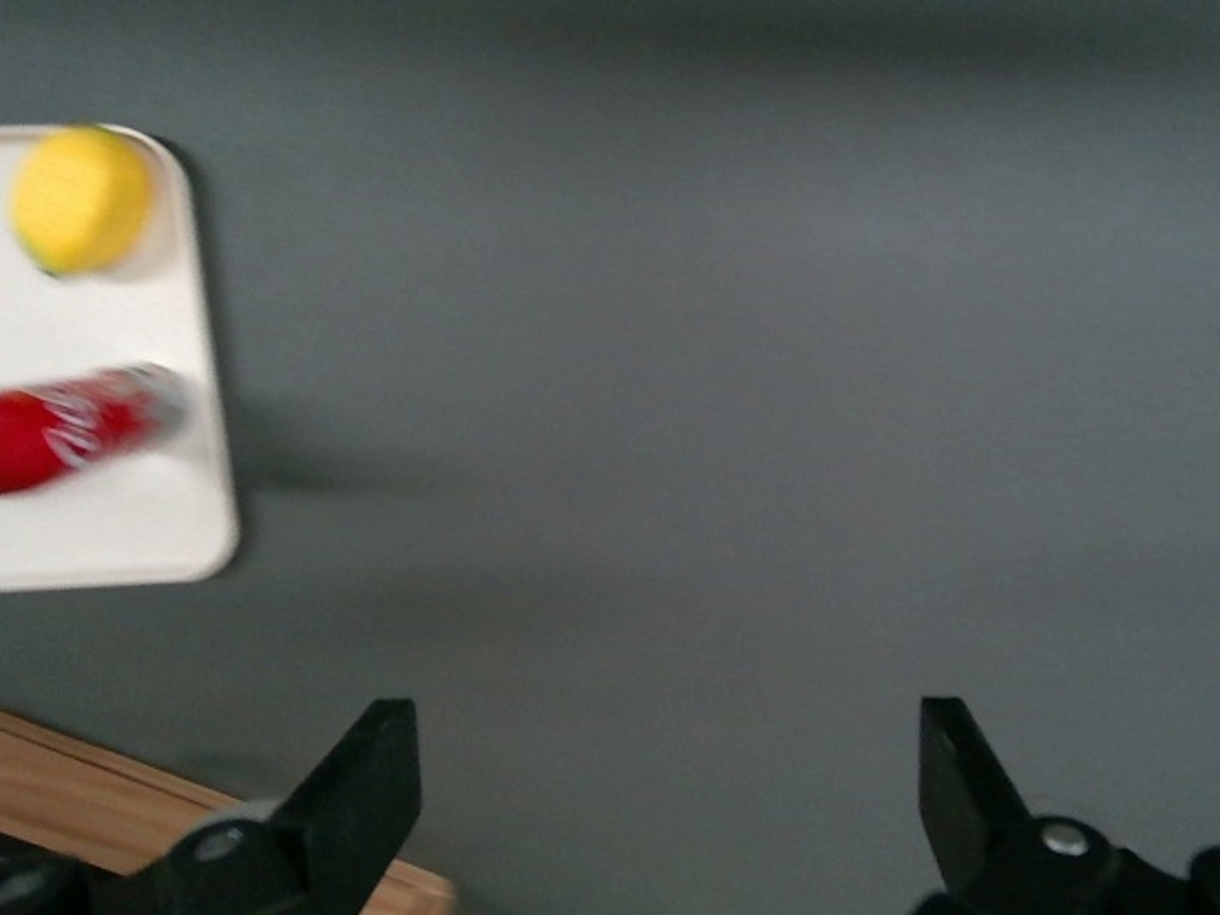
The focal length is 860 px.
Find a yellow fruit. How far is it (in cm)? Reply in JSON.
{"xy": [80, 200], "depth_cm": 43.6}
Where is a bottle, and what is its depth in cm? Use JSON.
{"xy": [56, 429], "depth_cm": 39.8}
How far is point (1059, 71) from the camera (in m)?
0.51
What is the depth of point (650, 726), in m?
0.56
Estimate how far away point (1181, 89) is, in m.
0.52
